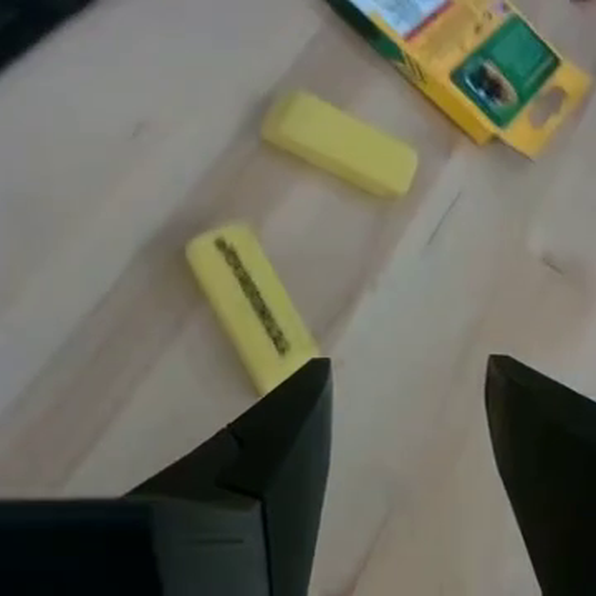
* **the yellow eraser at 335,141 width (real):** 0.022 meters
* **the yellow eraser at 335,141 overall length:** 0.058 meters
